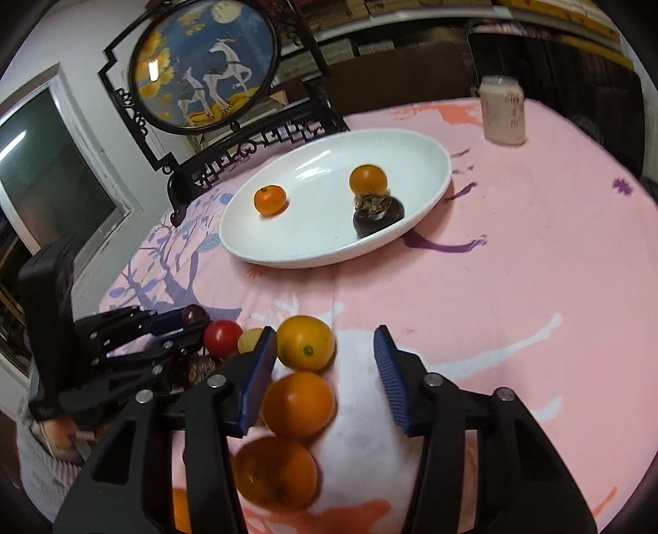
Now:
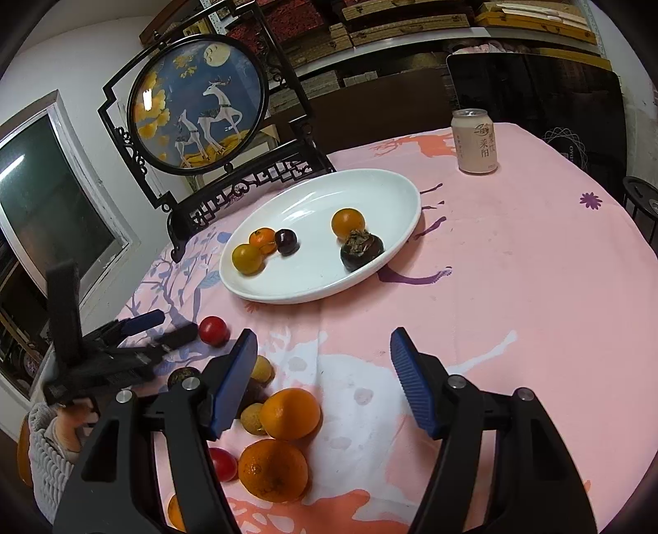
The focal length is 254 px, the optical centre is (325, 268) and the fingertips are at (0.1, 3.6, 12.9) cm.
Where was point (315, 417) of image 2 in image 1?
[328, 408]
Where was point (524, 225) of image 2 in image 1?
[560, 201]
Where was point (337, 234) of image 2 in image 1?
[355, 192]
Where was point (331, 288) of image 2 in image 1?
[347, 251]
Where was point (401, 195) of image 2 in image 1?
[427, 156]
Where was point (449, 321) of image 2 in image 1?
[487, 297]
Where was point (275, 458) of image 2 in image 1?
[277, 461]
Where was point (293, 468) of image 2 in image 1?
[299, 473]
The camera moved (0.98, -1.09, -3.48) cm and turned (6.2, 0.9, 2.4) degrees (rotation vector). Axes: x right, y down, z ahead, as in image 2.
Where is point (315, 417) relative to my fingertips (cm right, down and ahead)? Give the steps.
Match in image 1: (328, 408)
Lens distortion: too large to triangulate
Depth by eye: about 14.3 cm
Right of the camera: about -0.7 cm
Down from the camera: about 9.6 cm
From the fingertips = (right, down, depth) - fingertips = (-0.7, 9.6, 14.3) - (0.1, 3.6, 12.9) = (-0.8, 6.0, 1.4) cm
Would closing now pinch that exact spot? no
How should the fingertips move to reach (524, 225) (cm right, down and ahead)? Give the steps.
Match in image 1: (560, 201)
Lens distortion: too large to triangulate
Depth by eye: about 19.7 cm
Right of the camera: about 20.4 cm
Down from the camera: about -4.4 cm
From the fingertips = (right, down, depth) - fingertips = (20.4, -4.4, 19.7) - (0.1, 3.6, 12.9) = (20.3, -8.0, 6.8) cm
Would closing now pinch that exact spot? no
